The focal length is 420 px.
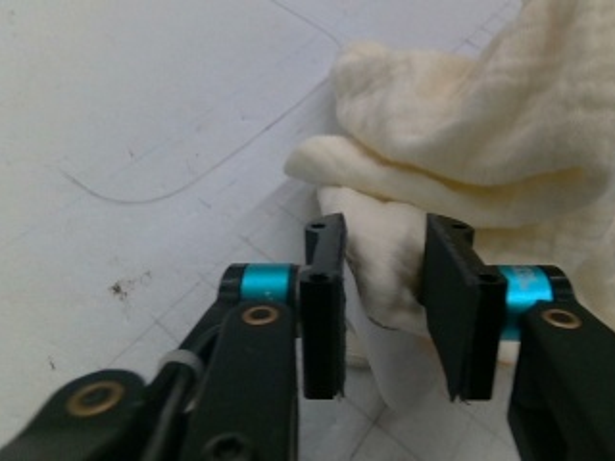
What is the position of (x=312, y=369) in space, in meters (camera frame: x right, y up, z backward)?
(0.001, -0.027, -0.081)

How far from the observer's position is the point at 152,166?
16.9 centimetres

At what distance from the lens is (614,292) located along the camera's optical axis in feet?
0.412

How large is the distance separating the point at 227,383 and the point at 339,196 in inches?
3.60

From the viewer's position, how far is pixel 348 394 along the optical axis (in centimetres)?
12.6

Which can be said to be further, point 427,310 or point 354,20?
point 354,20

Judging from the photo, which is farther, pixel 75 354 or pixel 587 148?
pixel 75 354

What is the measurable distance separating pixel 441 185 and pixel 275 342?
89 millimetres

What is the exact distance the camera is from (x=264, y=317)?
0.074 metres

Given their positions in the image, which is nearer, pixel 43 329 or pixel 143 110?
pixel 43 329

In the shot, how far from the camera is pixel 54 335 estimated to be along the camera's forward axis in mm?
132

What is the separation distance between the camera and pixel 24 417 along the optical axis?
0.120 metres

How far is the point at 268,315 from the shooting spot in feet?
0.244

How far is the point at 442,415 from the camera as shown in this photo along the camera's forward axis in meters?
0.124

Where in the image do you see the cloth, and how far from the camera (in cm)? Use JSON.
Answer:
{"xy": [514, 123], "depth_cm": 10.4}

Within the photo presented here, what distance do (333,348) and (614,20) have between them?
0.093 metres

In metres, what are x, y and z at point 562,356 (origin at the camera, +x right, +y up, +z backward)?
(0.039, -0.019, -0.060)

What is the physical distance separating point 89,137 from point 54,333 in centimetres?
8.1
